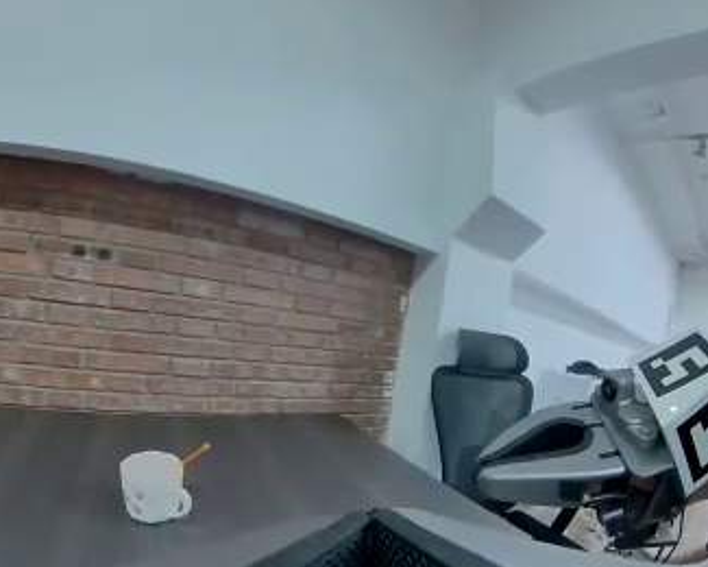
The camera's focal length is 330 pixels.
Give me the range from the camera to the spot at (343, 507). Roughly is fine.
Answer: 0.5 metres
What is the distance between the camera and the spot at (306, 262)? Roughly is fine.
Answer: 1.1 metres
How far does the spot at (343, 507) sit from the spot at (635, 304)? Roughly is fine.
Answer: 3.2 metres
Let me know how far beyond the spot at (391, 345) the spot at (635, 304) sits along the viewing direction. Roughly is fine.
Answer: 1.2 metres
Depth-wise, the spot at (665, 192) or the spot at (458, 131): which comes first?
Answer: the spot at (458, 131)
